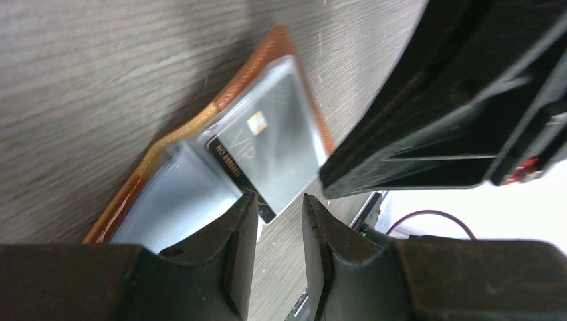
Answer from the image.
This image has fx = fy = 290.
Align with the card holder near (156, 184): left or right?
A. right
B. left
B
